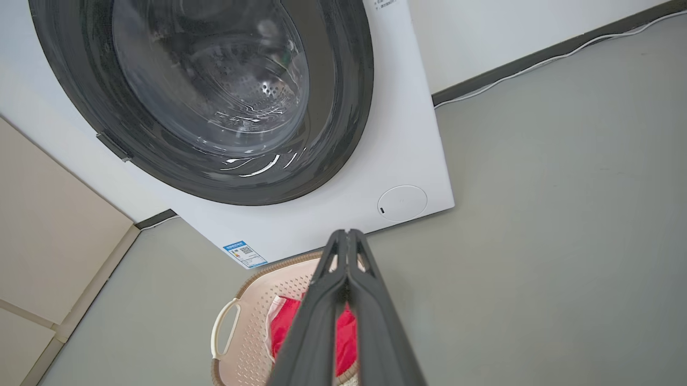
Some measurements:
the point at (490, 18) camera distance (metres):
0.843
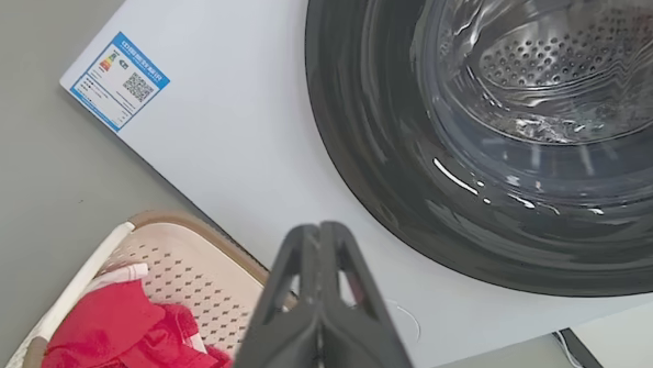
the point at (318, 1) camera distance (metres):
0.468
